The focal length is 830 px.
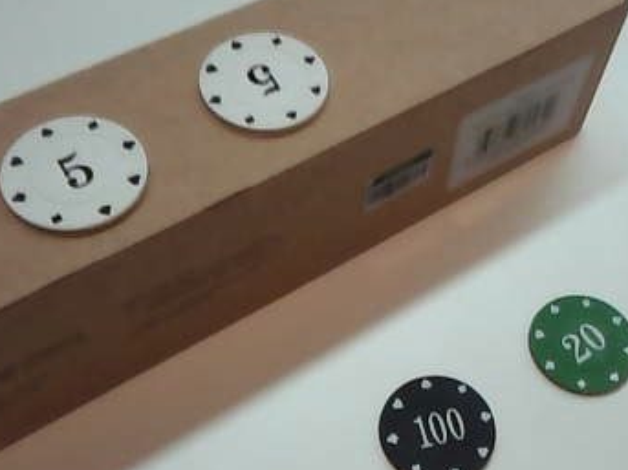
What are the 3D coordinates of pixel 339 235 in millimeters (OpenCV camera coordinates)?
(9, 0, 285)

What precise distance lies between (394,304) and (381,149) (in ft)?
0.20

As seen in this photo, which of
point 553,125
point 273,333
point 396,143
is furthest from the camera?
point 553,125

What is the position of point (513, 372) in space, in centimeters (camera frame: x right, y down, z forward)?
(6.8, 4.7, 27.8)

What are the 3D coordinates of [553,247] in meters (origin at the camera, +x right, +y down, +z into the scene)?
(0.090, 0.004, 0.306)

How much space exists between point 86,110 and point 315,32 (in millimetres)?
74

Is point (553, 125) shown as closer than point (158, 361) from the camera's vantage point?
No

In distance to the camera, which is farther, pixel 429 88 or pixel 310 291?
pixel 310 291

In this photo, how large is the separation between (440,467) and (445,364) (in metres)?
0.04

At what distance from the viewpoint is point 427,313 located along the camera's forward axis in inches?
11.45

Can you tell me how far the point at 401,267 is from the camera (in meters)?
0.30

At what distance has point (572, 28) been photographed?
27.4 cm

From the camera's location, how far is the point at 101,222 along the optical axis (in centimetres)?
22.9

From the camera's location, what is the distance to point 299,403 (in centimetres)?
27.2

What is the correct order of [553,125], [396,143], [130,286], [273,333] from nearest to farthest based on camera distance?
[130,286] < [396,143] < [273,333] < [553,125]

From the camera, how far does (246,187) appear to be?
9.39 inches

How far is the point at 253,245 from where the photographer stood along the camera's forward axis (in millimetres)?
260

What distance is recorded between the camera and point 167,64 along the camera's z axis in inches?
10.35

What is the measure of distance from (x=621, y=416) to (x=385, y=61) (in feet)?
0.46

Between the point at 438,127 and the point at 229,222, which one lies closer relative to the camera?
the point at 229,222

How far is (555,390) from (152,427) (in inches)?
5.28

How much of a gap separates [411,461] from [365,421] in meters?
0.02

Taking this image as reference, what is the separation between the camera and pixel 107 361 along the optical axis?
0.26m
